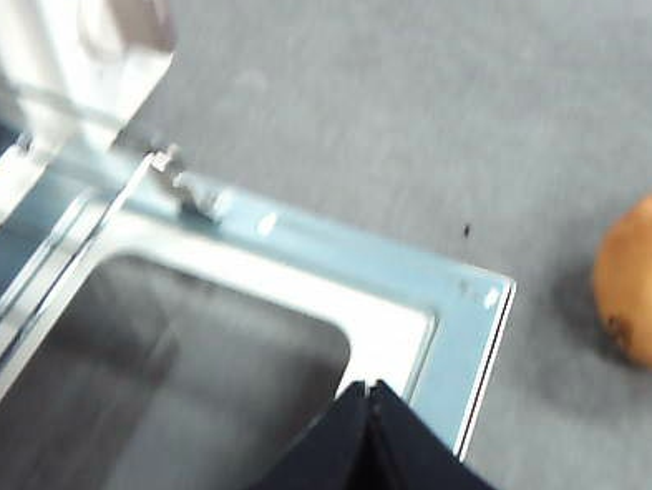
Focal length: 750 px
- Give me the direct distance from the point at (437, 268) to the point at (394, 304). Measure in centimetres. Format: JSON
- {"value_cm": 1.9}
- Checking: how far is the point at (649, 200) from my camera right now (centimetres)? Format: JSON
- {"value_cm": 26.7}
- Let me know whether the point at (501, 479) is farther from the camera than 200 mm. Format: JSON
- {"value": true}
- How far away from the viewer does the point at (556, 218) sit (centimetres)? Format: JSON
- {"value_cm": 31.5}
